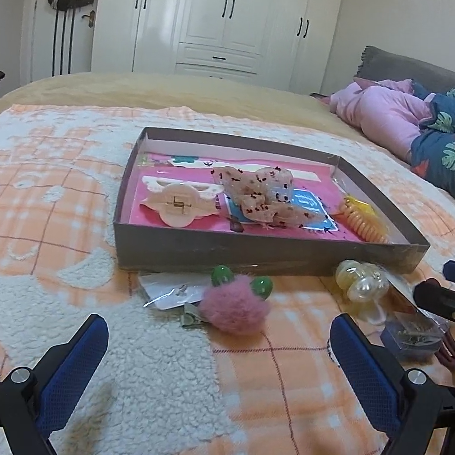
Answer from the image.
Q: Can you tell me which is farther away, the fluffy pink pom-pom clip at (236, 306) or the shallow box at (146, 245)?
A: shallow box
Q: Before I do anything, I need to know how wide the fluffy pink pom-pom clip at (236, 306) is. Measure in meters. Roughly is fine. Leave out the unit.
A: 0.04
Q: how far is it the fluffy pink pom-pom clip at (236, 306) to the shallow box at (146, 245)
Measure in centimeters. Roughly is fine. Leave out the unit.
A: 7
